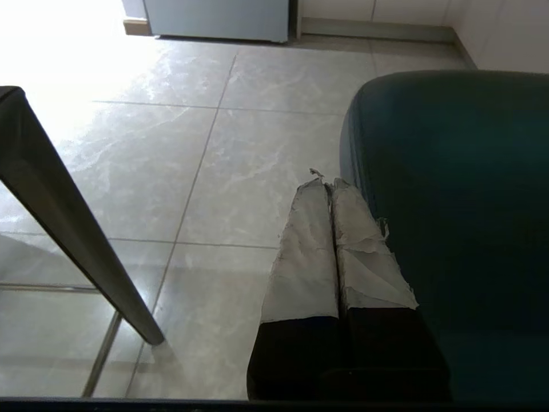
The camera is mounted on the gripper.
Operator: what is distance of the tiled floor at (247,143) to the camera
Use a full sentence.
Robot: The tiled floor at (247,143) appears at a camera distance of 1.20 metres.
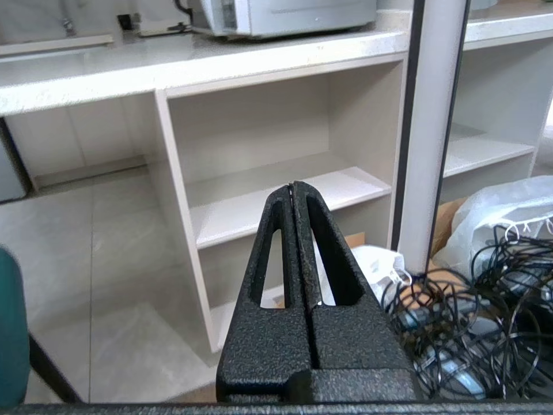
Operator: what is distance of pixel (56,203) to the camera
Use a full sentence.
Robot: Pixel (56,203) appears at a camera distance of 2.09 metres.
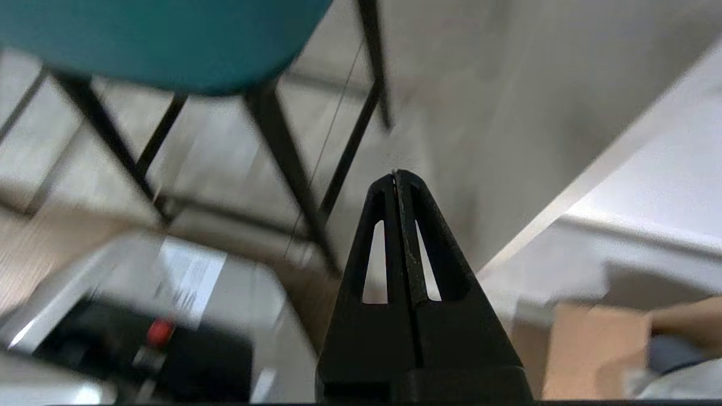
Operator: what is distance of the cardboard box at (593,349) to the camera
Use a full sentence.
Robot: The cardboard box at (593,349) appears at a camera distance of 0.56 metres.
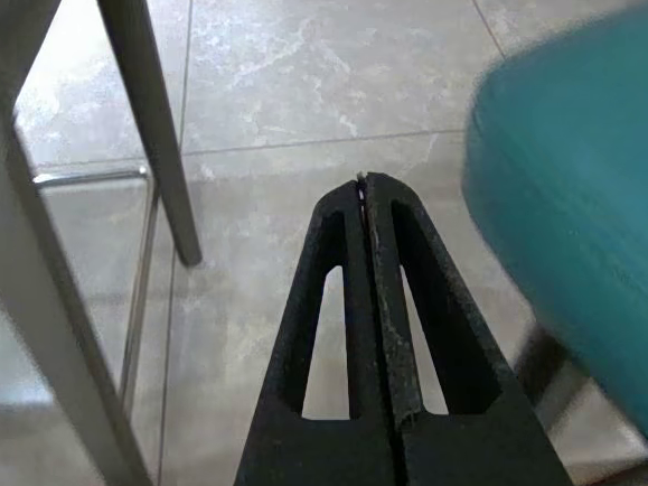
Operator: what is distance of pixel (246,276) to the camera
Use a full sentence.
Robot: Pixel (246,276) appears at a camera distance of 1.01 metres.
